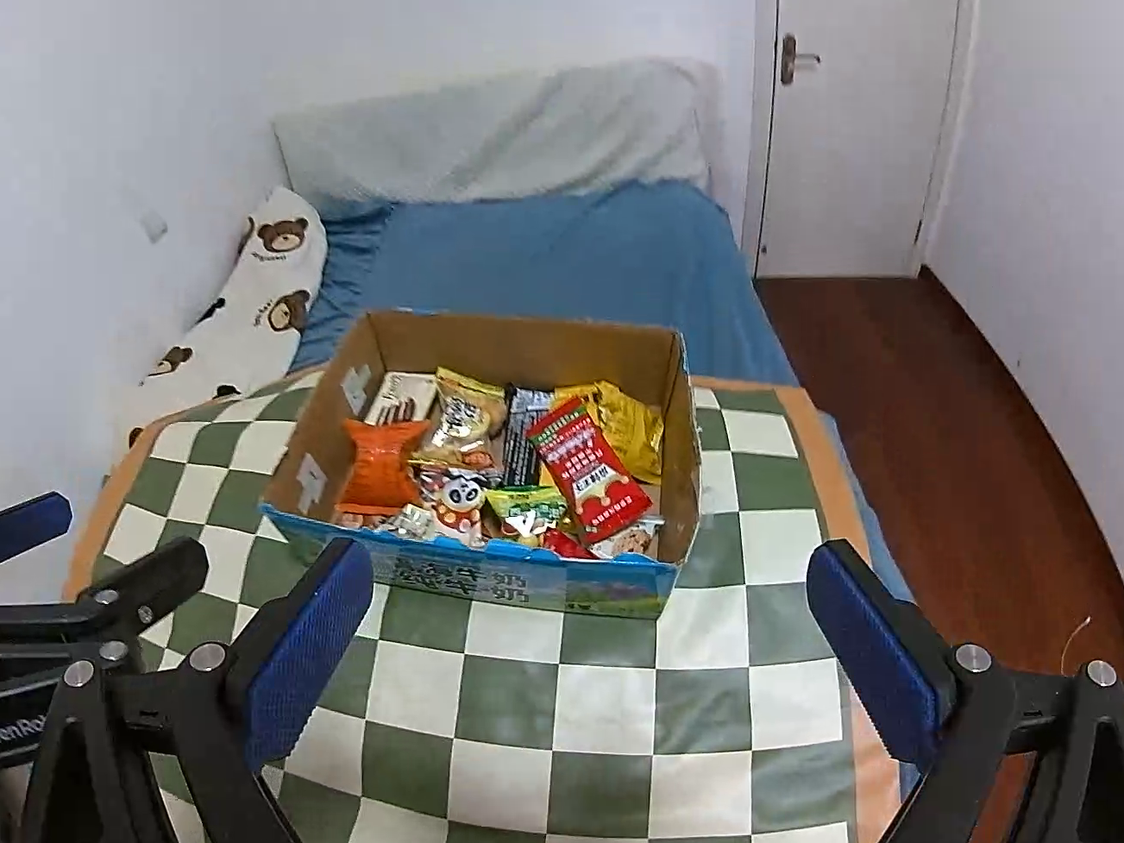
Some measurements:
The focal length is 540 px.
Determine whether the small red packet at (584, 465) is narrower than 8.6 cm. yep
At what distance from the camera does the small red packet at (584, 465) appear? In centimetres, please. 44.1 cm
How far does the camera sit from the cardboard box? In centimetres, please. 52.6 cm
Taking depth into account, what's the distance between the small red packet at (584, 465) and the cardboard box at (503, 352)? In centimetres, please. 15.4 cm
